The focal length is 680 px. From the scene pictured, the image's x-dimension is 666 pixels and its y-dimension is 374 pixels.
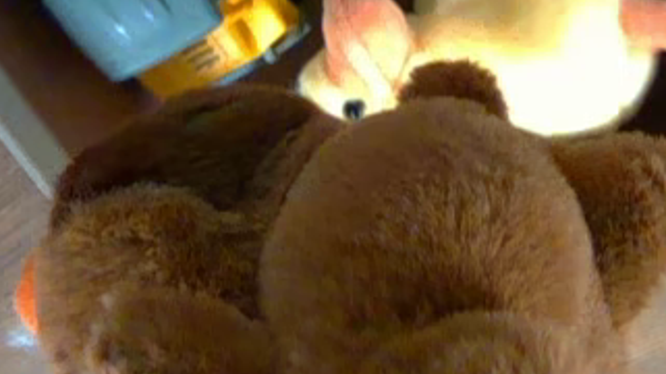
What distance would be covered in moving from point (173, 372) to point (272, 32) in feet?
0.465

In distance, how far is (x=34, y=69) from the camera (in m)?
0.190

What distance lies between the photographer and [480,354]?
6.6 centimetres

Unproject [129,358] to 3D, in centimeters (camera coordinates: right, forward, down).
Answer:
(-2.5, 8.8, 2.1)

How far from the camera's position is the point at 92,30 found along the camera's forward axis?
18.5cm

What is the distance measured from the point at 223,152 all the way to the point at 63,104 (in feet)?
0.323

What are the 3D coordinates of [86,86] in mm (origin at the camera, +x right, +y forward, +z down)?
(-71, 206, -30)

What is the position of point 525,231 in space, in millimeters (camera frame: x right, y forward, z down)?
(23, 77, 5)

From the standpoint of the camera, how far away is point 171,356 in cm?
8.7

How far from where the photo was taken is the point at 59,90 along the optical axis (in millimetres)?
196

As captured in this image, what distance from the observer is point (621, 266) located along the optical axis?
9.0 centimetres

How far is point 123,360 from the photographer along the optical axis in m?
0.088

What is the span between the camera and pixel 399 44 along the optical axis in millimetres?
189

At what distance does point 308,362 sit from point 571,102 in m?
0.134

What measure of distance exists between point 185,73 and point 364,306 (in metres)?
0.152

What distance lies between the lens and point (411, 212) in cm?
7.8
